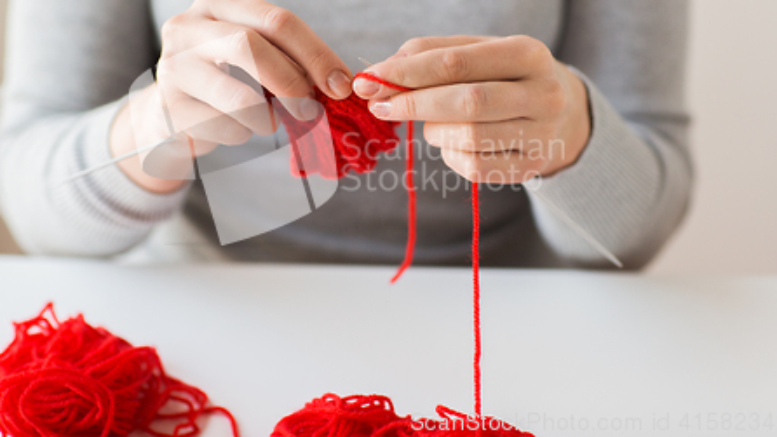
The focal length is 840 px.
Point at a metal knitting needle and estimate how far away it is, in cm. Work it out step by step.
Position in the image: (136, 152)
Endpoints: (60, 183), (366, 61)
Apparent size = √((366 − 60)² + (183 − 61)²) = 329 px
Physical size ≈ 17.5 cm
Distance = focal length × physical size ÷ apparent size = 840 × 17.5 ÷ 329 = 44.7 cm
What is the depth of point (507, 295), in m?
0.49
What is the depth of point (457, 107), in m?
0.38
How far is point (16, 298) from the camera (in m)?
0.49
